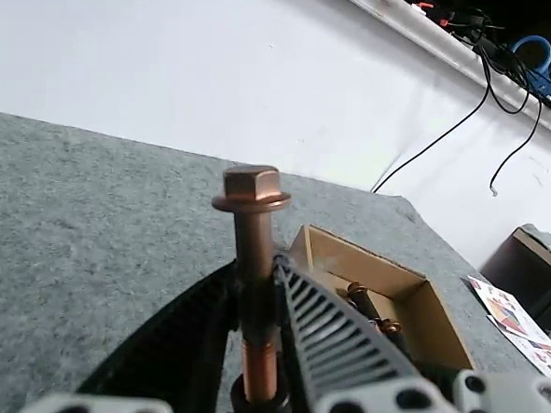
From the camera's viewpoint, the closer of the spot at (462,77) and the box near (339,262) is the box near (339,262).
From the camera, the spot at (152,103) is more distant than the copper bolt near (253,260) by 0.35 meters.
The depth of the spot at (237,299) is 0.12 meters.
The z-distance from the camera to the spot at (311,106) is 0.58 meters.
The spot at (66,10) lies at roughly 0.37 meters from the camera.
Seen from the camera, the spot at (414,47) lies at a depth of 0.60 meters.
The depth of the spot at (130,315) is 0.27 meters.
